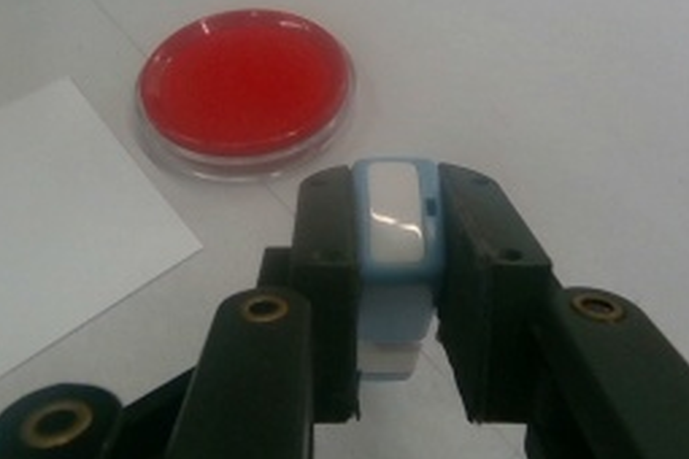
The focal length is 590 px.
> What's the depth of the red dish in this frame in m?
Depth: 0.212m.
> Can you estimate how wide the red dish actually is in m?
Around 0.076m across.
